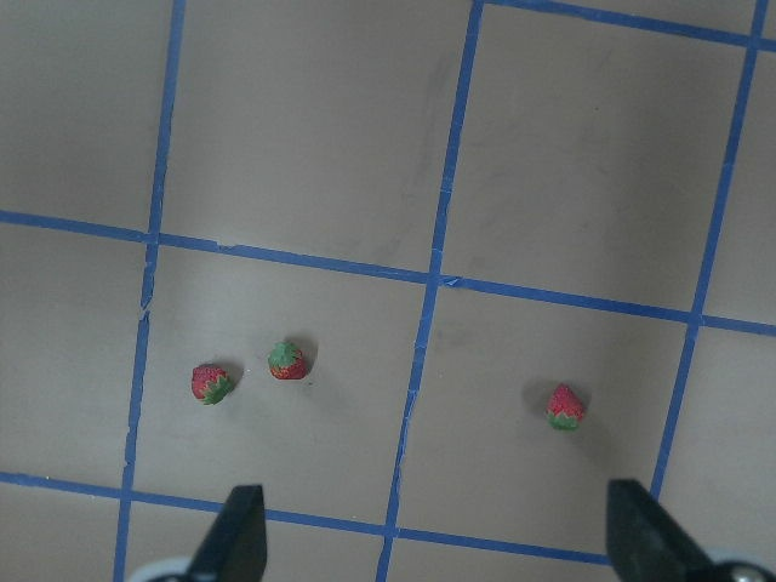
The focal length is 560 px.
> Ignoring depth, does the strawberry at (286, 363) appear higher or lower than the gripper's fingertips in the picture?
higher
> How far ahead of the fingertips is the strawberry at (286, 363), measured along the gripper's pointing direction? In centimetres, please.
30.5
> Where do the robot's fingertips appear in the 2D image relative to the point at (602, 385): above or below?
below
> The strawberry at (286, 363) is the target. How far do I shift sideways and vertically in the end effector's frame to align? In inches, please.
left by 4.0; down by 1.3
